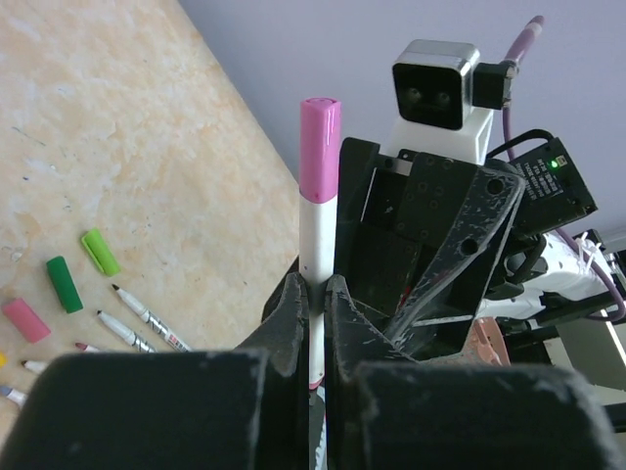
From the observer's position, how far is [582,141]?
62.4 centimetres

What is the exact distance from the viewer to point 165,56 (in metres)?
0.495

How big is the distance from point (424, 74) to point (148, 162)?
31.1 cm

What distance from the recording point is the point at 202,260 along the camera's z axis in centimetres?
42.2

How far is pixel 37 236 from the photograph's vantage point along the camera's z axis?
28.1 centimetres

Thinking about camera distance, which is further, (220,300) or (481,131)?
(220,300)

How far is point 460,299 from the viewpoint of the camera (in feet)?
0.672

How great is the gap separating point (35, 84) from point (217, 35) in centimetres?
37.3

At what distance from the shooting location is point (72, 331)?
0.279m

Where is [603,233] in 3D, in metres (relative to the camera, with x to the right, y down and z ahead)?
(0.536, -0.004, 0.710)

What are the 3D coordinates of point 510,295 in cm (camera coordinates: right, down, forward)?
(16.6, 5.1, 32.8)

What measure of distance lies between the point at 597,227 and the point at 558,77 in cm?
30.1

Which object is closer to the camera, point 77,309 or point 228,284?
point 77,309

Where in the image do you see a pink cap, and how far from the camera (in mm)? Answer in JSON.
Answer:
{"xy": [26, 319], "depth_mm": 250}

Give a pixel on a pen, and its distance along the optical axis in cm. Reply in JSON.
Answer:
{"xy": [315, 240], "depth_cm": 12.7}

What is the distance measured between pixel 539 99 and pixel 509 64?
0.498 m

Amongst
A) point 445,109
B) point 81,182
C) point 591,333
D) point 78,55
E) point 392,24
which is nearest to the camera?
point 445,109

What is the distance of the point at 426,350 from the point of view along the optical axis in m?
0.203

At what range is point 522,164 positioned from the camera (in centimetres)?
25.9
